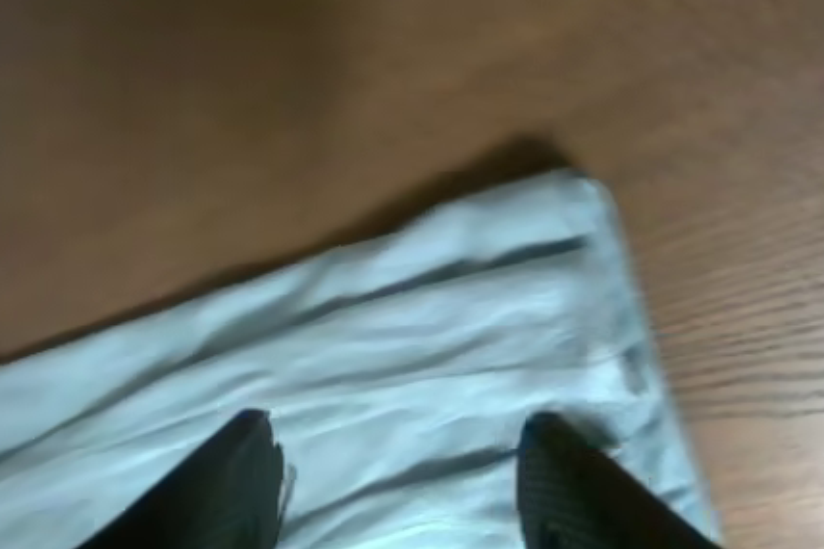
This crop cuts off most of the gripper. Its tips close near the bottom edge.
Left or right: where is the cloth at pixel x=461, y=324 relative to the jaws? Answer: Right.
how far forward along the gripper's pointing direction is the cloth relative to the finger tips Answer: 107 millimetres.
